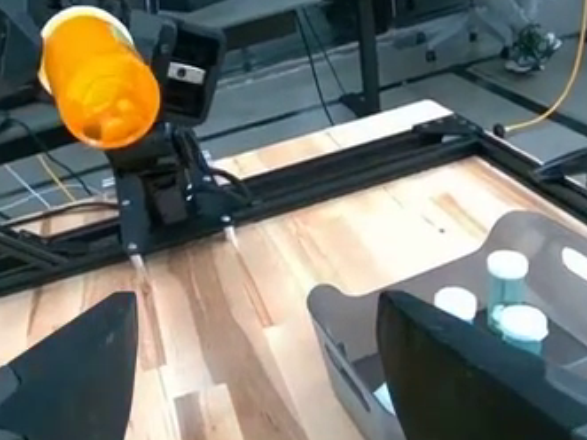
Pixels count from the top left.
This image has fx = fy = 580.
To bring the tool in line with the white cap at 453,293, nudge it right.
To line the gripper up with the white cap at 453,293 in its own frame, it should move 156 mm to the right and 137 mm down.
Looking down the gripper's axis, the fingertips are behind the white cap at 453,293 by 257 mm.
